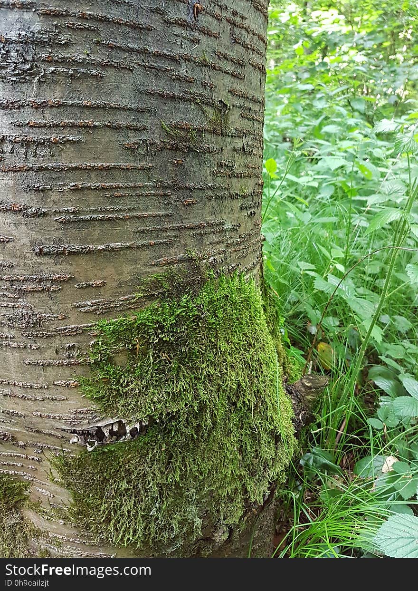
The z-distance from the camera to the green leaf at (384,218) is 640 mm.
